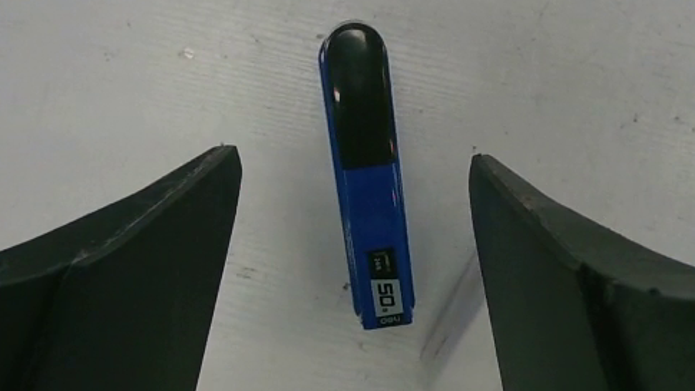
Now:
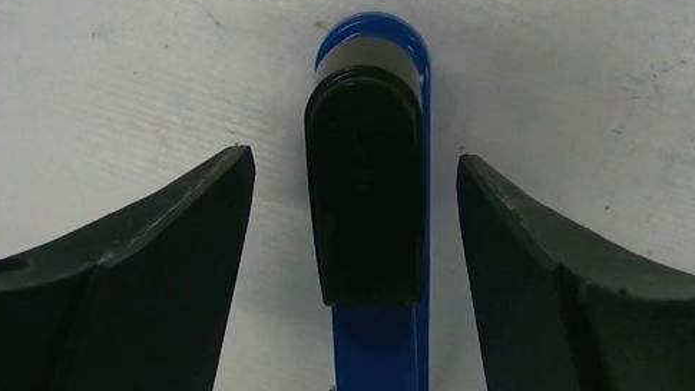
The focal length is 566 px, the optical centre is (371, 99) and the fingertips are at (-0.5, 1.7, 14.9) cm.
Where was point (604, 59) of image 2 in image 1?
[488, 41]
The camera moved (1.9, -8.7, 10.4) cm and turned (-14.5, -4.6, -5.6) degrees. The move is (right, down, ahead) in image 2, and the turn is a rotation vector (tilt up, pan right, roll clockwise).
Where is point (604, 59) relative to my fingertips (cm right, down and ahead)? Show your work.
Same point in image 1: (488, 41)
Lens distortion: small
Without the rotation = (488, 41) rotated by (14.5, 4.6, 5.6) degrees = (558, -98)
Shift in y = -98 - 59 = -157 px
Pixels from centre = -98 - 99 = -197 px
Depth = (focal length · move down - pixels from centre · move ahead) / shift = (566 · (-8.7) - (-197) · 10.4) / (-157) = (-4924.2 - (-2048.8)) / (-157) = -2875.4 / (-157) = 18.3 cm
Right of the camera = (x - centre x) · depth / focal length = (604 - 371) · 18.3 / 566 = 7.5 cm
Down from the camera = (y - centre y) · depth / focal length = (59 - 99) · 18.3 / 566 = -1.3 cm
From the fingertips = (right, down, depth) - fingertips = (7.5, -1.3, 18.3) - (-0.5, 1.7, 14.9) = (8.0, -3.0, 3.4) cm
Between the fingers? no
